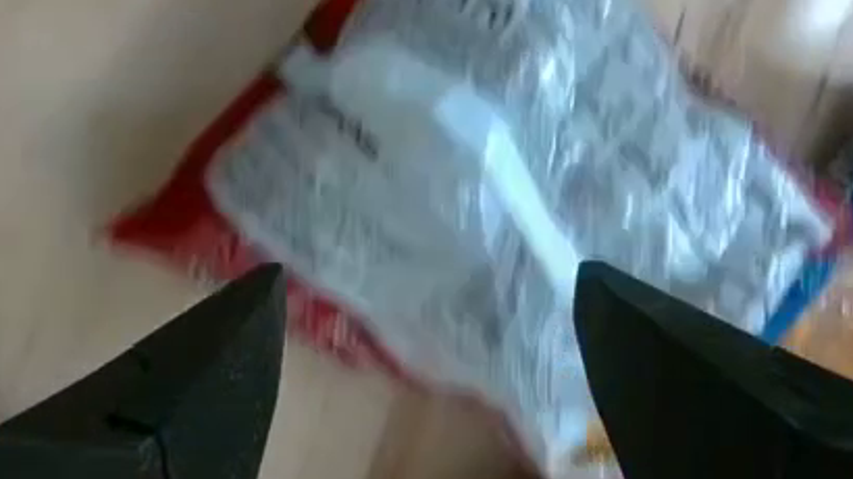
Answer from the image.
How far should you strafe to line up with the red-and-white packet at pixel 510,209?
1.2 cm right.
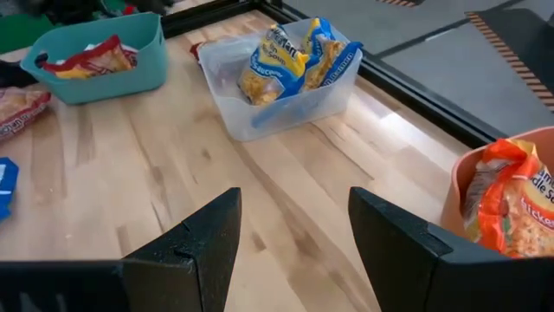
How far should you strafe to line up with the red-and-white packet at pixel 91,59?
27.1 cm left.
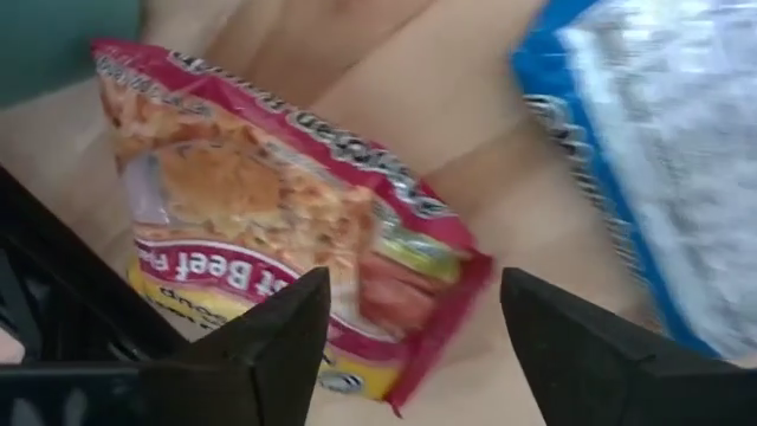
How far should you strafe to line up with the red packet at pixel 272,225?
4.3 cm left.
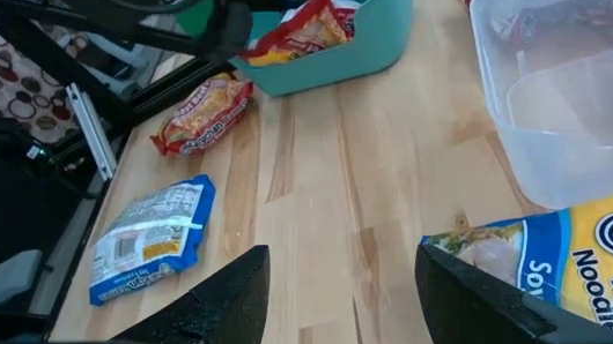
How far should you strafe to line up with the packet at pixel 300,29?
2.4 cm left.
